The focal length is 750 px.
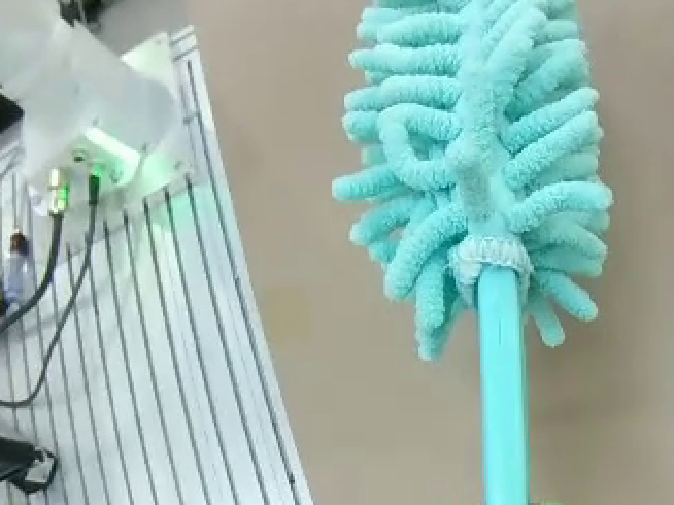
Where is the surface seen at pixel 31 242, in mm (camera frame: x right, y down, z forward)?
(-415, -22, 970)

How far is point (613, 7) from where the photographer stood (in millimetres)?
531

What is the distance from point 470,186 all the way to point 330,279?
0.404 meters

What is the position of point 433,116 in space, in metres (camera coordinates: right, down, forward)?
(0.021, -0.031, 0.167)

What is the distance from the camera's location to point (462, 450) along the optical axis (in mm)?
461

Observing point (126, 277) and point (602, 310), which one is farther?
point (126, 277)

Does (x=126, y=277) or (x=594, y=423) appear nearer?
(x=594, y=423)

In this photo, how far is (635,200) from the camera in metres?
0.465

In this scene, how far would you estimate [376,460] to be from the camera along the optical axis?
1.598ft

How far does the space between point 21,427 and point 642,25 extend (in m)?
0.787

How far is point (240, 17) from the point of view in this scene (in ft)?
2.412

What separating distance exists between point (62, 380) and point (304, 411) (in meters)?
0.436

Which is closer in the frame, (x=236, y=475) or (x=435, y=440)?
(x=435, y=440)

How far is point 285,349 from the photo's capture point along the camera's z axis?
0.553 meters

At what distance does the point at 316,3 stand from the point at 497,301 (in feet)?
1.941

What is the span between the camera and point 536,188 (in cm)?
16.4

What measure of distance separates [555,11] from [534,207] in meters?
0.054

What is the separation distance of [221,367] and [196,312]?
0.072 m

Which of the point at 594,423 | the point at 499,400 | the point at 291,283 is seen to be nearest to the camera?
the point at 499,400

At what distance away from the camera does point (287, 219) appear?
1.975ft

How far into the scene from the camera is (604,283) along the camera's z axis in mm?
456

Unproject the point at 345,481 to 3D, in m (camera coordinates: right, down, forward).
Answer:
(0.003, 0.154, 0.492)

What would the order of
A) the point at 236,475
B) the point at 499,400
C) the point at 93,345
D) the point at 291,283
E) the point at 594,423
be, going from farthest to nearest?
1. the point at 93,345
2. the point at 236,475
3. the point at 291,283
4. the point at 594,423
5. the point at 499,400
